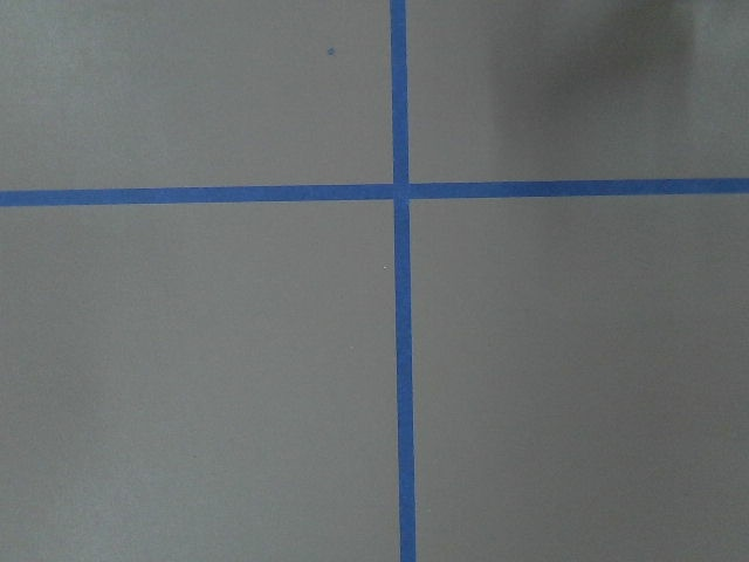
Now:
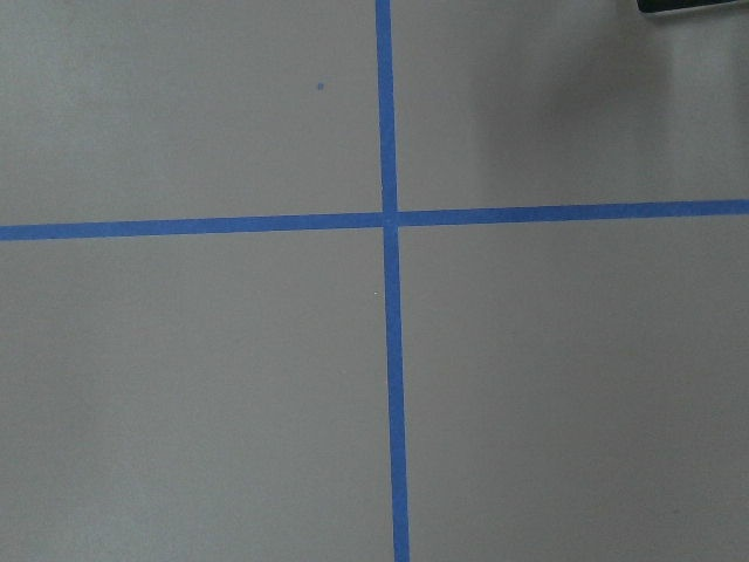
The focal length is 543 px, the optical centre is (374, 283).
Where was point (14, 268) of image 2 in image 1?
[10, 235]
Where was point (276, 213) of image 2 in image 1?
[283, 183]
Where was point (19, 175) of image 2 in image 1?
[15, 138]
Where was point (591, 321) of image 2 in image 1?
[606, 299]
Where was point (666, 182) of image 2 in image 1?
[686, 157]
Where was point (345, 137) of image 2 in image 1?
[356, 105]
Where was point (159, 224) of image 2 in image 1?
[162, 192]
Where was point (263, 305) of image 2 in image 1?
[269, 277]
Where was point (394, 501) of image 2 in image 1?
[401, 480]
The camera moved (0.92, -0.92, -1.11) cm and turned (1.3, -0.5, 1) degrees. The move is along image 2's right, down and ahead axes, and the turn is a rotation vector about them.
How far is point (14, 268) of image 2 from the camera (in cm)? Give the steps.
In image 1: (10, 235)
Lens distortion: small
With the camera's turn undone = (10, 235) rotated by (-1.3, 0.5, -1) degrees = (17, 254)
Disparity in y = 254 − 268 = -14 px
Pixels from centre = 254 − 283 = -29 px
Depth = (focal length × move down − pixels from centre × move ahead) ÷ disparity = (543 × (-0.92) − (-29) × (-1.11)) ÷ (-14) = (-499.56 − 32.19) ÷ (-14) = -531.75 ÷ (-14) = 38.0 cm
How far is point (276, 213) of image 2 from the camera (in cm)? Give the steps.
In image 1: (283, 183)
Lens distortion: small
With the camera's turn undone = (283, 183) rotated by (-1.3, 0.5, -1) degrees = (287, 197)
Disparity in y = 197 − 213 = -16 px
Pixels from centre = 197 − 283 = -86 px
Depth = (focal length × move down − pixels from centre × move ahead) ÷ disparity = (543 × (-0.92) − (-86) × (-1.11)) ÷ (-16) = (-499.56 − 95.46) ÷ (-16) = -595.02 ÷ (-16) = 37.2 cm
